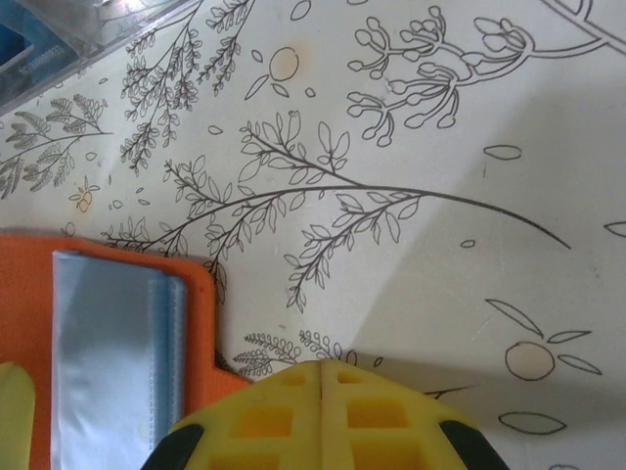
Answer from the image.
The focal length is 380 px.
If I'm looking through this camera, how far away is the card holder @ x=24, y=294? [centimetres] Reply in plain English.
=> The camera is 14.6 cm from the card holder @ x=24, y=294.
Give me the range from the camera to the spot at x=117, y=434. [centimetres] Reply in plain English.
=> Estimated at 11.7 cm.
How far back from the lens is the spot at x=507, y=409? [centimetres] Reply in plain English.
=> Estimated at 7.7 cm.
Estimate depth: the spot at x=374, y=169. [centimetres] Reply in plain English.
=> It's 8.9 cm away.
